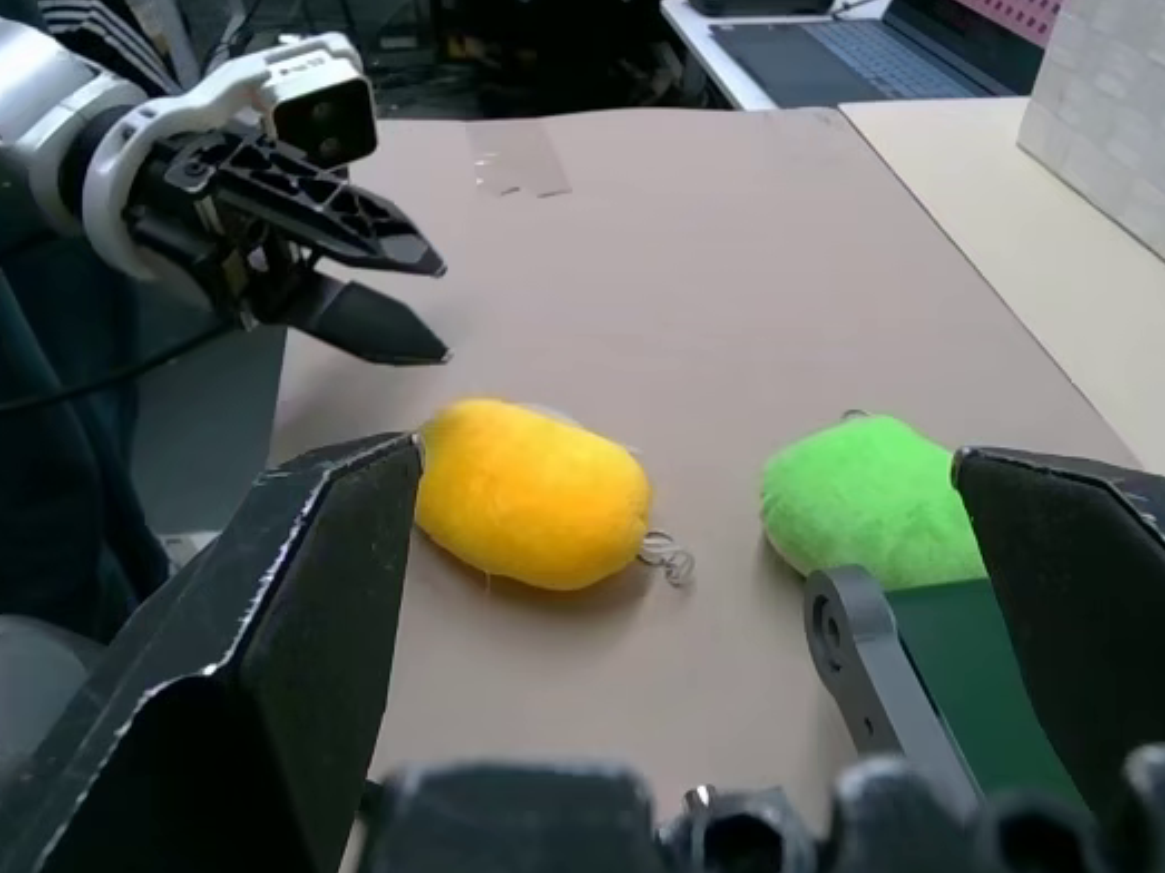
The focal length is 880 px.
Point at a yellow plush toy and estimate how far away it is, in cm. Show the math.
Pixel: (533, 497)
Endpoints: (509, 576), (552, 417)
Apparent span = √((552 - 509)² + (576 - 417)²) = 165 px
Physical span ≈ 6.1 cm
Depth = focal length × physical span / apparent span = 880 × 6.1 / 165 = 32.5 cm
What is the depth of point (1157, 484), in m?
0.075
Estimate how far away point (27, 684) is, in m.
0.341
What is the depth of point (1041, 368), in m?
0.462
